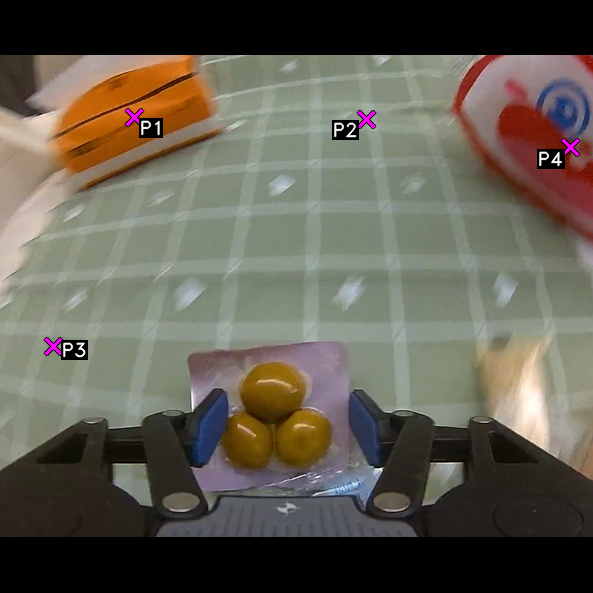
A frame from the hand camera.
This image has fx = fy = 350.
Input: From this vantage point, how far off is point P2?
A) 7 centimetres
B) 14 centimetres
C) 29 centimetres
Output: C) 29 centimetres
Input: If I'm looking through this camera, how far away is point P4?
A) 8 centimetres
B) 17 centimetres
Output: B) 17 centimetres
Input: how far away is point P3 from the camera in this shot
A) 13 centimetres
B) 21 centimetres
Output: B) 21 centimetres
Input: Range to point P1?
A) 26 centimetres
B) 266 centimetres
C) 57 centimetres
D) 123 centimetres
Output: A) 26 centimetres
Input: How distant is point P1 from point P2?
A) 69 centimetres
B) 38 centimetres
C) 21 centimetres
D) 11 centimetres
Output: C) 21 centimetres
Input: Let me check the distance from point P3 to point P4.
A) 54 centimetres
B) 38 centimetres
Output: B) 38 centimetres
